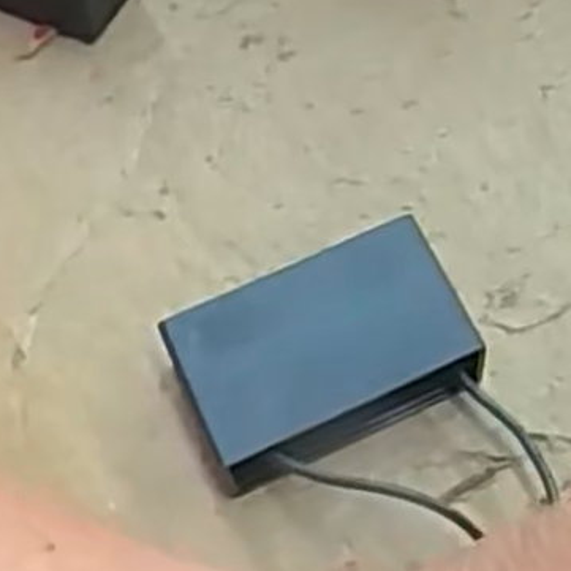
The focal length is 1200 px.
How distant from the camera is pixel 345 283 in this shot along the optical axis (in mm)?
206

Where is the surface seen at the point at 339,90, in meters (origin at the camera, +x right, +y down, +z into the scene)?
(0.011, -0.040, 0.244)

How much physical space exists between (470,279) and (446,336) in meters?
0.026

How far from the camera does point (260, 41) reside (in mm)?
252

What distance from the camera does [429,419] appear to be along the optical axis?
0.698 ft

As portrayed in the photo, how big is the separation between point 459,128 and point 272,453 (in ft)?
0.263

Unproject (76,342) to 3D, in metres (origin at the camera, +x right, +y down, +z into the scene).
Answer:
(-0.038, 0.010, 0.224)

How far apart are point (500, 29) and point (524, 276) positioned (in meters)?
0.058

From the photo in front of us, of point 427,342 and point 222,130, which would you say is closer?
point 427,342

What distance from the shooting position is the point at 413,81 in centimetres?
24.4

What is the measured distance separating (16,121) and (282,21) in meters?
0.058

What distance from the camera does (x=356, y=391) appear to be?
0.643ft

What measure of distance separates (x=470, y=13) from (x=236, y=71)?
0.168ft

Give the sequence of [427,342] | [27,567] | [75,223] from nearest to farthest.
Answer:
[27,567], [427,342], [75,223]

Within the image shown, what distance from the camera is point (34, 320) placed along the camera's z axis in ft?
0.746

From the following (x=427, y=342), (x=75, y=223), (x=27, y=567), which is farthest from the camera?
(x=75, y=223)

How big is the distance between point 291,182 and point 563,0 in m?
0.072

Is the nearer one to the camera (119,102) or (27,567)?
(27,567)

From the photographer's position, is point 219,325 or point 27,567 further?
point 219,325

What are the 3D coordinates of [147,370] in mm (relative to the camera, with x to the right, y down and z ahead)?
(-24, 15, 220)

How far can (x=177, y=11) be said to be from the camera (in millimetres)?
258

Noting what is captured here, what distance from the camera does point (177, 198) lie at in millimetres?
236

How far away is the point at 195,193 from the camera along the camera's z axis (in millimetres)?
237
